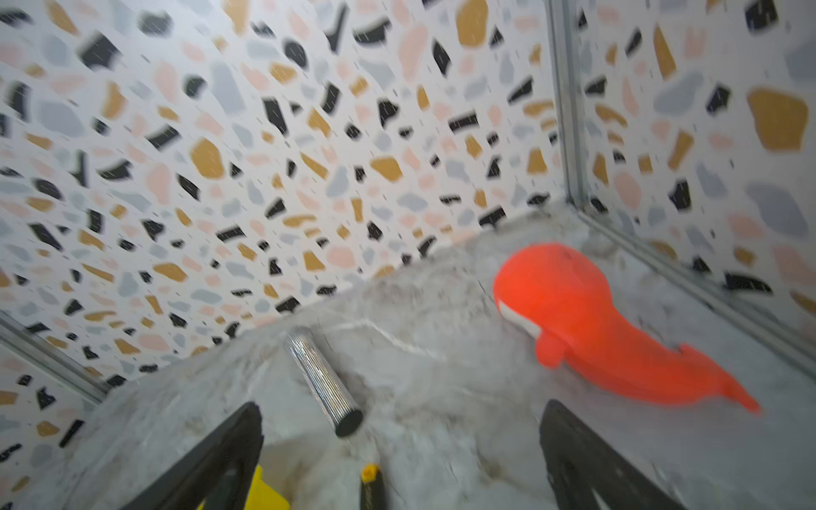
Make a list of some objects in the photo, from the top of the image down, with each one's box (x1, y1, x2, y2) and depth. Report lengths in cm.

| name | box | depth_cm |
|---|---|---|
| red whale plush toy | [494, 244, 760, 412] | 30.0 |
| silver metal cylinder | [286, 327, 363, 437] | 35.5 |
| yellow object | [361, 463, 379, 483] | 29.5 |

